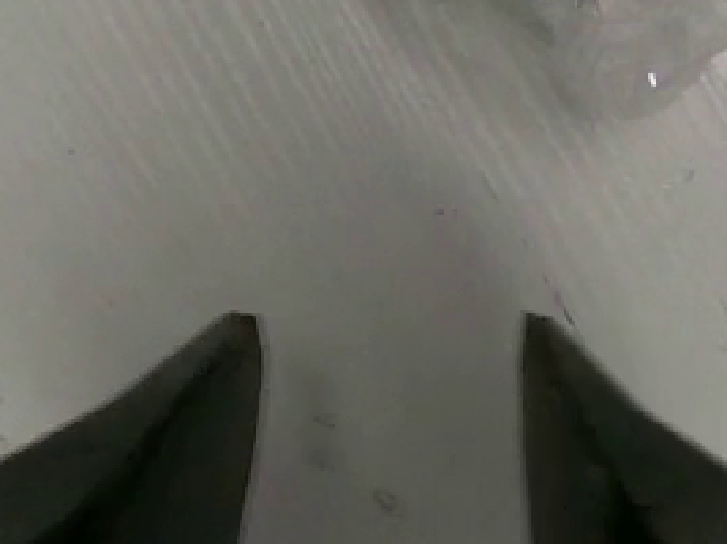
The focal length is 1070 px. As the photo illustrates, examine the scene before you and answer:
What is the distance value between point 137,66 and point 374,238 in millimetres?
55

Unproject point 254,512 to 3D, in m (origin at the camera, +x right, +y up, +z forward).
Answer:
(-0.022, -0.048, 0.218)

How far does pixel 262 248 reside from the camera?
20.6 cm

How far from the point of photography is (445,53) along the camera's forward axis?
0.191 metres

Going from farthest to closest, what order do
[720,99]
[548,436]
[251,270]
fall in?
1. [251,270]
2. [720,99]
3. [548,436]

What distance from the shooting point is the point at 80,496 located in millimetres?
86

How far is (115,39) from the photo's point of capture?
20.3 cm

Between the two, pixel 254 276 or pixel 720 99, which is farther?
pixel 254 276

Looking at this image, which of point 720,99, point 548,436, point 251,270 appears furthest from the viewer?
point 251,270

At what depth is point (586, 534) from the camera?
0.318 ft

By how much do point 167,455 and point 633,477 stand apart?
0.147ft

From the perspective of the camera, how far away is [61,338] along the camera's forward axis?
218mm

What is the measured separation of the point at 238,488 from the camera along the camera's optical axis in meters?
0.143

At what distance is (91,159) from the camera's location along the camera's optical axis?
20.9cm

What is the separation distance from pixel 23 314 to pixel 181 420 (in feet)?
0.391

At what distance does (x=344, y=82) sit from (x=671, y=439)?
4.55 inches

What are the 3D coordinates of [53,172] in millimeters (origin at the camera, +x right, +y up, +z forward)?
(-60, 20, 211)

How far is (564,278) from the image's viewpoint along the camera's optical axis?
19.5 cm

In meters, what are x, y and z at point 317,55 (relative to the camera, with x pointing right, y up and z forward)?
(-0.008, 0.040, 0.196)

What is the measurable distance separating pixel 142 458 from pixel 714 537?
5.0cm

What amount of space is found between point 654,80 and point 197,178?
0.087m

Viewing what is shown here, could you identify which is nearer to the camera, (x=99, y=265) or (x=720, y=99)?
(x=720, y=99)
